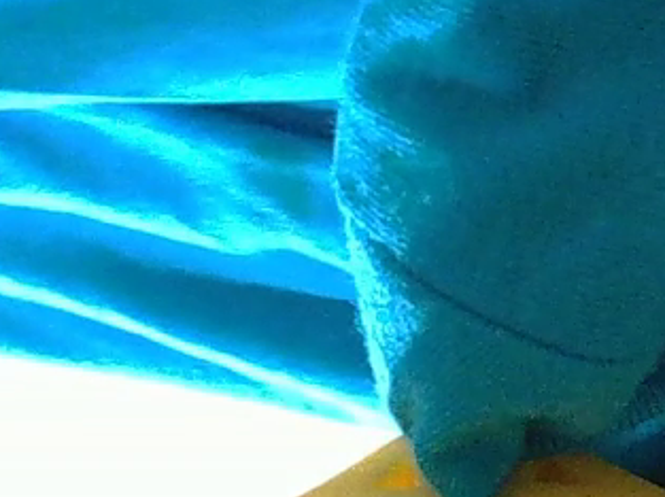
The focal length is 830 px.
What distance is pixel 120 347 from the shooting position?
0.245 m

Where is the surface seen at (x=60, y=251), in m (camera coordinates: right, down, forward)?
(-0.071, 0.000, 0.235)

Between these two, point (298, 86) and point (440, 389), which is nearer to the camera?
point (440, 389)

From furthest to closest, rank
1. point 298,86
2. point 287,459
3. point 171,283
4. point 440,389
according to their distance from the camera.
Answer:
point 287,459 → point 171,283 → point 298,86 → point 440,389

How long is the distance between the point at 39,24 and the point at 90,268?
0.070 metres

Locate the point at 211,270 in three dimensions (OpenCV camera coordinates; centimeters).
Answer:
(-2.9, 0.5, 21.5)

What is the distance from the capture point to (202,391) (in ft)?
0.828

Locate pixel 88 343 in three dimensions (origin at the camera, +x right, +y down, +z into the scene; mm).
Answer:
(-68, 26, 251)

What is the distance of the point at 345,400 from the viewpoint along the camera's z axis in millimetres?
205

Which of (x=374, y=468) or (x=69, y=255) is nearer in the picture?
(x=374, y=468)

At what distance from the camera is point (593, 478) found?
0.256 ft

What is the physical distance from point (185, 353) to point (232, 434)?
0.134 feet

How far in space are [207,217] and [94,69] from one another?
0.040 meters

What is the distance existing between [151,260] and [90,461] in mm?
112

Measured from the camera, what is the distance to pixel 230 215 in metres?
0.189

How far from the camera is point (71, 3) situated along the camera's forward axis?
7.07 inches

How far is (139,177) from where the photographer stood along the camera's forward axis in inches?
7.85

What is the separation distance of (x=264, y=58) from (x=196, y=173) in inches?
1.53

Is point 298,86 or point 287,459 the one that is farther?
point 287,459

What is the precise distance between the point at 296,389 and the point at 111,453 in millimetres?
109

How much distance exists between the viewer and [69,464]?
311 mm

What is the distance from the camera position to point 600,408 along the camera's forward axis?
8.6cm

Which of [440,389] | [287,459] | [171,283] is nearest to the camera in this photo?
[440,389]
